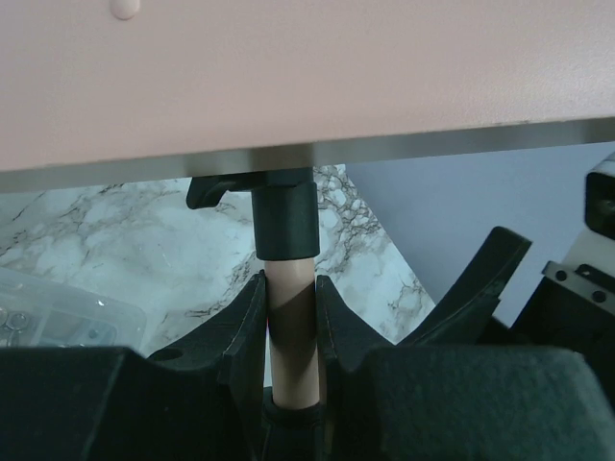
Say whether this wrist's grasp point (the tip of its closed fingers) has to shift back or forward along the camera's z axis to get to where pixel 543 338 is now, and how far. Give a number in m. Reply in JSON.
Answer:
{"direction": "forward", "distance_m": 0.057}

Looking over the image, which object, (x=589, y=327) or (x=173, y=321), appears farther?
(x=173, y=321)

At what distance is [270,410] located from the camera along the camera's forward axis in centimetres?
13.3

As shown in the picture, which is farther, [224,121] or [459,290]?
[459,290]

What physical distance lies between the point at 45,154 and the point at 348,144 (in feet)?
0.228

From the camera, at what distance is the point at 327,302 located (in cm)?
11.1

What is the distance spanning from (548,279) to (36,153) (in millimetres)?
235

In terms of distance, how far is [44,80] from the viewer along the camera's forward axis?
8.4 cm

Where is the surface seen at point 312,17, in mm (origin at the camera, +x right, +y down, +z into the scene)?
(0, -51, 87)

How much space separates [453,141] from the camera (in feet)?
0.314

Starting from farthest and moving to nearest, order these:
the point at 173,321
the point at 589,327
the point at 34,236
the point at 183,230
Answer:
1. the point at 183,230
2. the point at 173,321
3. the point at 34,236
4. the point at 589,327

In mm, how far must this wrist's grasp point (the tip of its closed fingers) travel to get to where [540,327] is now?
151

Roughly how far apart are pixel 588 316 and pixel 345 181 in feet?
1.099

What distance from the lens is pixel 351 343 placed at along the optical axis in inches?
3.20

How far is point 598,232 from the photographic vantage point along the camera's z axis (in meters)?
0.200

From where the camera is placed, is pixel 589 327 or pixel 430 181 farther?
pixel 430 181

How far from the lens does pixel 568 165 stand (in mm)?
421

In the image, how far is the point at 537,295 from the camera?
0.696ft

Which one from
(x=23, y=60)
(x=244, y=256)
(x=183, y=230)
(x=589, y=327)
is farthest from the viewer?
(x=244, y=256)

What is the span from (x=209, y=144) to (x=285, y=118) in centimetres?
1.8

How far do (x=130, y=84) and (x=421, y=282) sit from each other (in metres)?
0.556

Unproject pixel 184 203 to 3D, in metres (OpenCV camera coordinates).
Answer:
(-0.105, -0.027, 0.312)

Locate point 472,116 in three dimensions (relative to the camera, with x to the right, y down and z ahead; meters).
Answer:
(0.038, -0.028, 0.088)

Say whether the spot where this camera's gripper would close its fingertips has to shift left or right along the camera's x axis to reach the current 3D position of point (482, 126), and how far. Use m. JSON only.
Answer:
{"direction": "right", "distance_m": 0.047}

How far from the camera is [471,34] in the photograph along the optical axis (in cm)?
9.0

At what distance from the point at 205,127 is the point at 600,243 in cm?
21.3

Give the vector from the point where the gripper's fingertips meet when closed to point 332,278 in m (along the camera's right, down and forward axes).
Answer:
(0.030, 0.027, 0.258)
